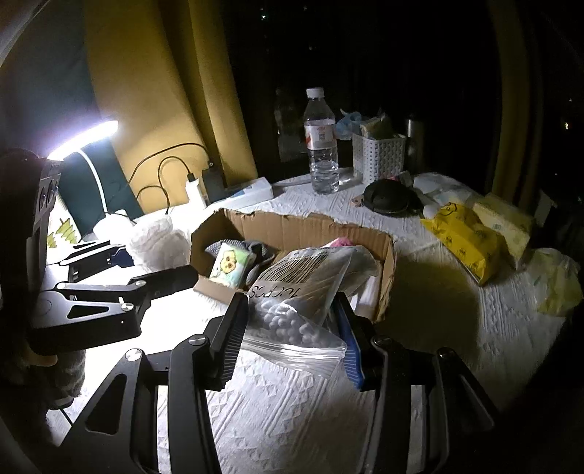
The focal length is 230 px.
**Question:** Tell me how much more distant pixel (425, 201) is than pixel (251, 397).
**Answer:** About 197 mm.

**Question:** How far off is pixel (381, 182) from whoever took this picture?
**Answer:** About 386 mm.

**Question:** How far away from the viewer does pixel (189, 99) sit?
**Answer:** About 344 mm.

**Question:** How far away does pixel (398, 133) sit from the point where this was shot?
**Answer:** About 433 mm.

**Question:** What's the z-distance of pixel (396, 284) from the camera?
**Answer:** About 271 mm.

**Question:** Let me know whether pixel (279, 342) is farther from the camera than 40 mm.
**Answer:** Yes.

